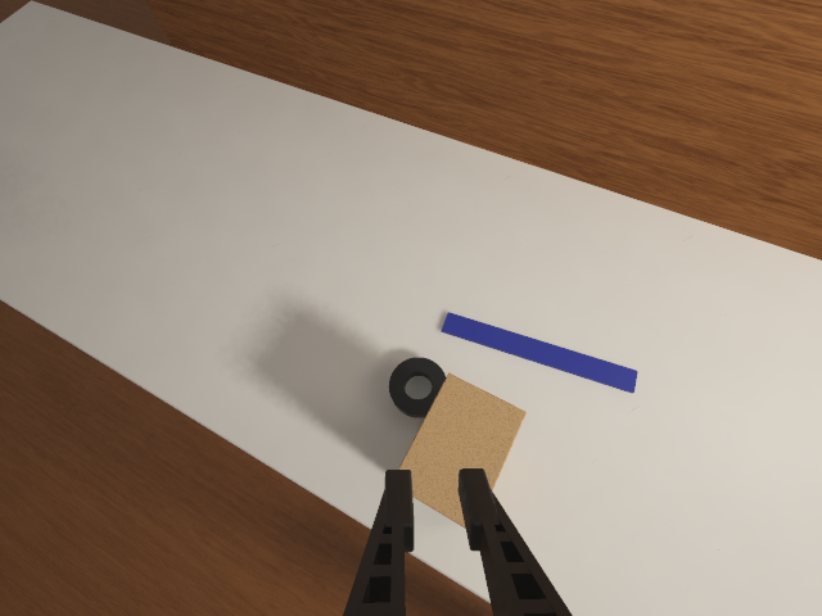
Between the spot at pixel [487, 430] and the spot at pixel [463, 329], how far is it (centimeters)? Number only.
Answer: 20.1
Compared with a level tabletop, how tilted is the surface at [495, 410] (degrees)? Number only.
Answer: 0
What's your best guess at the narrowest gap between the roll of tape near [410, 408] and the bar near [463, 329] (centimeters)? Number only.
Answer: 4.3
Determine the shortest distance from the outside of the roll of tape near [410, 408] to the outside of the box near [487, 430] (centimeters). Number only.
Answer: 0.6
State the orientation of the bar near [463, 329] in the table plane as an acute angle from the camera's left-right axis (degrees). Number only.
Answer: 21
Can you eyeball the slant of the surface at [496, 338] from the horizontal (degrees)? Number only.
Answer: 0
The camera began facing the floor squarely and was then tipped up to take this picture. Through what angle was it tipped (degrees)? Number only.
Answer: 25
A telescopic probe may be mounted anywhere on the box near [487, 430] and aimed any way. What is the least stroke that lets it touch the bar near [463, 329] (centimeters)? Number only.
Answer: 8.6
